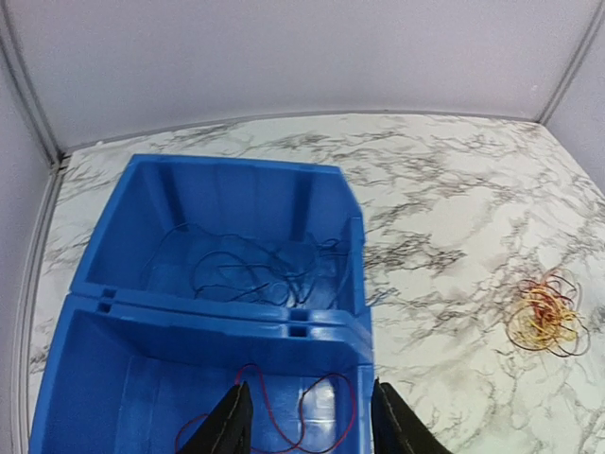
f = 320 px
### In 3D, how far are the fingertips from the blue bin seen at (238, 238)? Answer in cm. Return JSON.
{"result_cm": 28.1}

